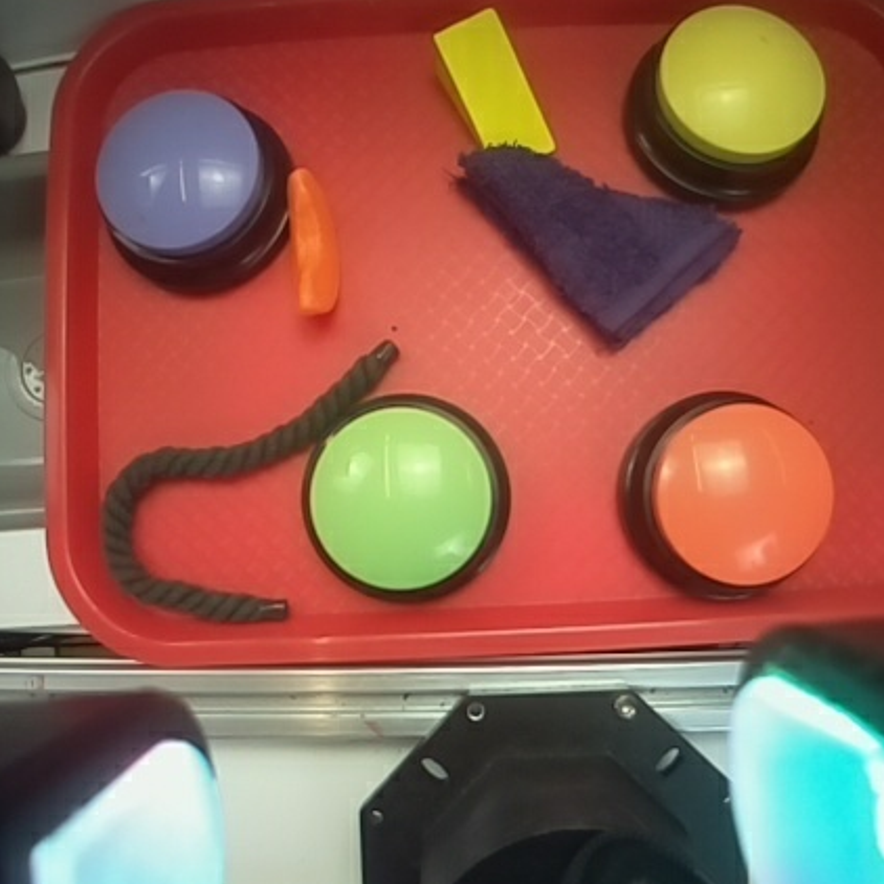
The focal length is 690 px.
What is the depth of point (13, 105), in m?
0.312
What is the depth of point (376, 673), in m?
0.297
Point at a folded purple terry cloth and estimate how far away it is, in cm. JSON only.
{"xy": [606, 241], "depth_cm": 28.6}
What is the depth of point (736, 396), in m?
0.289
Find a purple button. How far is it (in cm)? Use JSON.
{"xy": [183, 177], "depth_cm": 27.9}
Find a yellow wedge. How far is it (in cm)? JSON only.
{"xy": [491, 82], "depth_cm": 29.4}
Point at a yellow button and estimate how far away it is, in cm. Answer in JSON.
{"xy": [740, 86], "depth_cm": 27.6}
